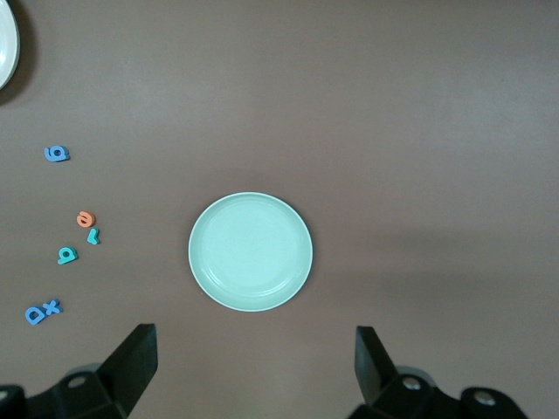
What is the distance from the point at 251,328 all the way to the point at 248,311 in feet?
0.11

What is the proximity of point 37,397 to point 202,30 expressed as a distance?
20.53 inches

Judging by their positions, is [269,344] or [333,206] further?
[269,344]

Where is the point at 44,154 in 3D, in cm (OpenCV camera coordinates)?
(-38.6, -9.2, 54.4)

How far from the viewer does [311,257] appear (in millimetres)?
540

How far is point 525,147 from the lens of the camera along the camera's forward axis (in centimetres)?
52.6

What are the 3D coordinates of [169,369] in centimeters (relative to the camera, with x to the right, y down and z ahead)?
(-20.4, 28.8, 60.8)

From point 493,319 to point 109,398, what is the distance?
2.105 feet

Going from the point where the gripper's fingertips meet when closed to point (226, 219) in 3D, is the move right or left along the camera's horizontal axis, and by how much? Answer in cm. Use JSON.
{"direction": "left", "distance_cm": 7.9}

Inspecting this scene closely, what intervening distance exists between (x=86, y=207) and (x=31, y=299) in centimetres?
20.3

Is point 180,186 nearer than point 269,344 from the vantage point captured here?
Yes

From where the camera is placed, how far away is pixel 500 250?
0.56 metres

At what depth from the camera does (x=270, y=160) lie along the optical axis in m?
0.54

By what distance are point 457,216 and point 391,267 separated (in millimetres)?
135

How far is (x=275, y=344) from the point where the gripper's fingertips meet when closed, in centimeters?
46.5

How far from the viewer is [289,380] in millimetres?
605

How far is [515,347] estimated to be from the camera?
0.58 meters

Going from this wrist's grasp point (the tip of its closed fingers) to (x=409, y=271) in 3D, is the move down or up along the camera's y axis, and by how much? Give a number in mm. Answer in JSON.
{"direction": "down", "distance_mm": 41}

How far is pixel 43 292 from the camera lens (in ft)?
1.93

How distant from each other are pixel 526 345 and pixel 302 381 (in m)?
0.40

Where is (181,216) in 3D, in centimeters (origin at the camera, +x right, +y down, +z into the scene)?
(-16.6, 0.9, 55.8)

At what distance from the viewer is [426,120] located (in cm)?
52.2

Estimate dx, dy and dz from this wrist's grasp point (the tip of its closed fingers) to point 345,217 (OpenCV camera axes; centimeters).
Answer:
(11.5, -4.8, 38.8)

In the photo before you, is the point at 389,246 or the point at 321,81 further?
the point at 389,246

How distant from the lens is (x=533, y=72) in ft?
1.66
